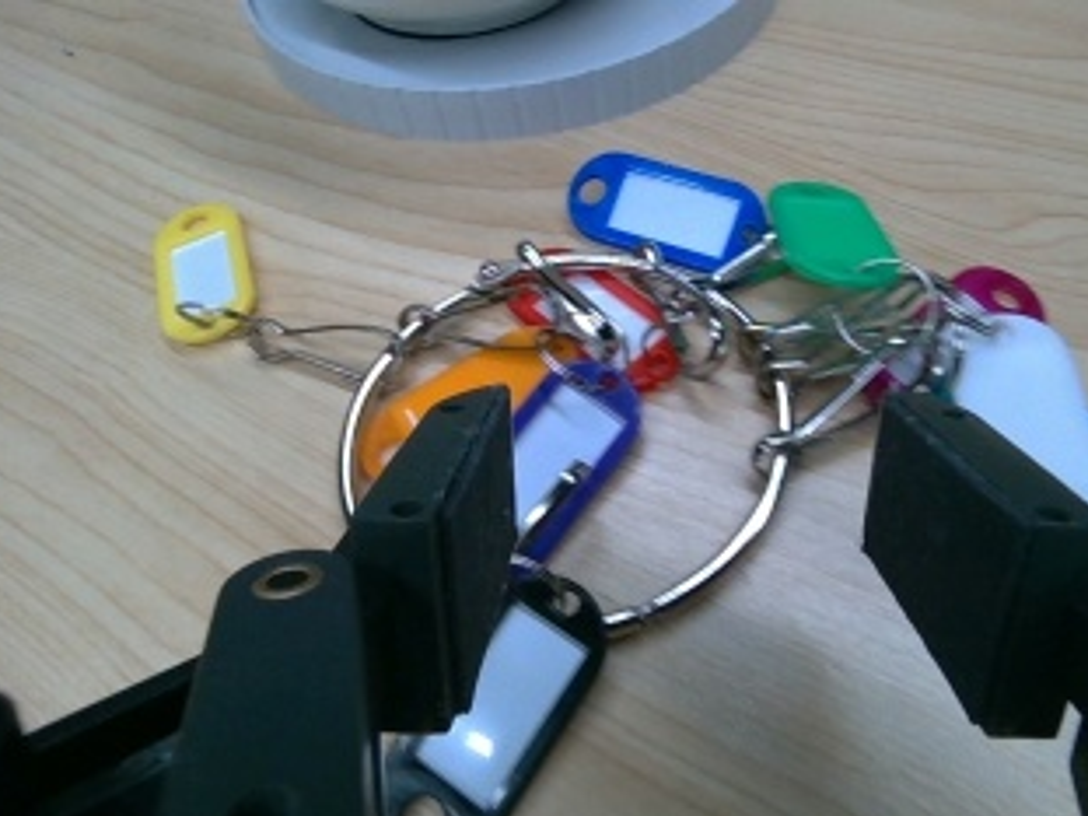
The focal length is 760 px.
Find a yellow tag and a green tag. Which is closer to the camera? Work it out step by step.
Yellow tag: pixel (204, 271), depth ≈ 18.0 cm
Green tag: pixel (830, 236), depth ≈ 15.3 cm
Comparison: 15.3 < 18.0
Closer to the camera: green tag
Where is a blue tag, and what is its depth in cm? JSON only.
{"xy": [641, 201], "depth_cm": 17.7}
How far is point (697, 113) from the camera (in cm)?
20.4
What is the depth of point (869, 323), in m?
0.141
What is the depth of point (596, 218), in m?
0.178
